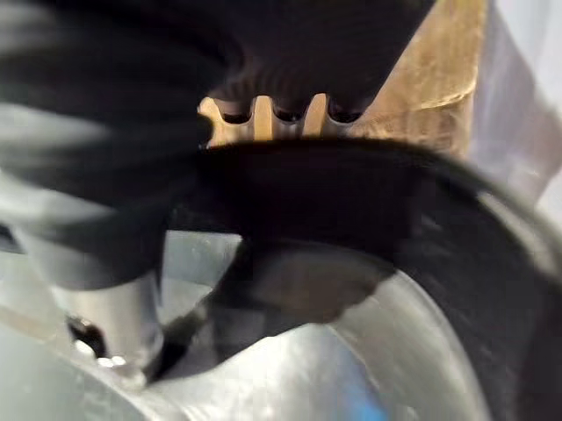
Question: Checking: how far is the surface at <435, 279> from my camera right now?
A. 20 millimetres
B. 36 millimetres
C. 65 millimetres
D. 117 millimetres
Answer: D

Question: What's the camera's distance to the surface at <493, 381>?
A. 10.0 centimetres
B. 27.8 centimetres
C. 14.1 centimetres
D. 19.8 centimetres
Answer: A

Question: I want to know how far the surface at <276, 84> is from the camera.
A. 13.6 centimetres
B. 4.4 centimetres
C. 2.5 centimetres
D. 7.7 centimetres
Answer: D

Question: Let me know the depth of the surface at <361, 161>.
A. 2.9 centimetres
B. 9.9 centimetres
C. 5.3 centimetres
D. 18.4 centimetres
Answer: B

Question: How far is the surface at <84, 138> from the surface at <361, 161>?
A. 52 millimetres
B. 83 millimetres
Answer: B

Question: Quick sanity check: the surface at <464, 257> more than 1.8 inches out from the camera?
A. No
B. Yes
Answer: B

